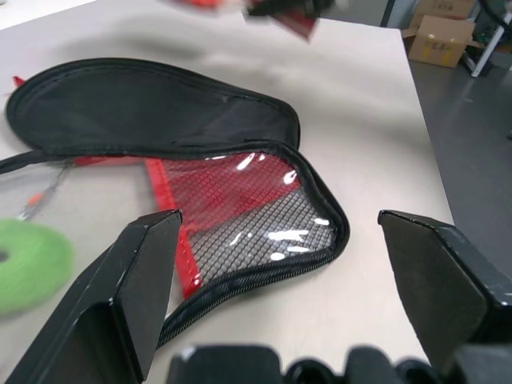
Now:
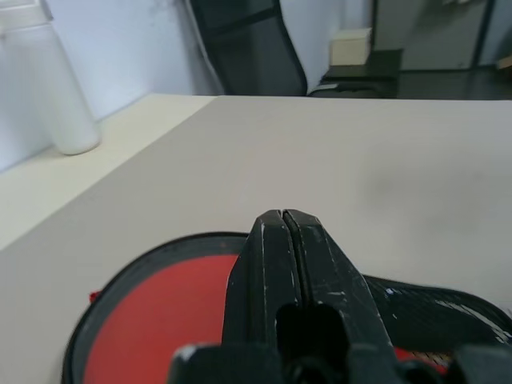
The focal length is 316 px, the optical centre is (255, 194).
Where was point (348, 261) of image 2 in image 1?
on the gripper
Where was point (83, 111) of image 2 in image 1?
out of view
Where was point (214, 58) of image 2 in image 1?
out of view
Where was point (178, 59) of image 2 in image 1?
out of view
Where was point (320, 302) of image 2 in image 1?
on the gripper
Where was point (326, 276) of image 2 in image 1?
on the gripper
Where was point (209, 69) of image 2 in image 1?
out of view
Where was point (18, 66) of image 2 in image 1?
out of view
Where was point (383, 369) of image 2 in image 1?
on the gripper
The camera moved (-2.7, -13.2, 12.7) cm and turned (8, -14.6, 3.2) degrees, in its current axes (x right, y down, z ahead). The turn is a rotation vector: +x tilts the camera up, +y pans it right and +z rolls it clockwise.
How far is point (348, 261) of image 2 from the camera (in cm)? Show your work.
In image 1: it moves with the camera, so can't triangulate
Depth: about 6.9 cm
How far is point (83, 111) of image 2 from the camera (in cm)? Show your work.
In image 1: out of view, so can't triangulate
Depth: about 54.0 cm
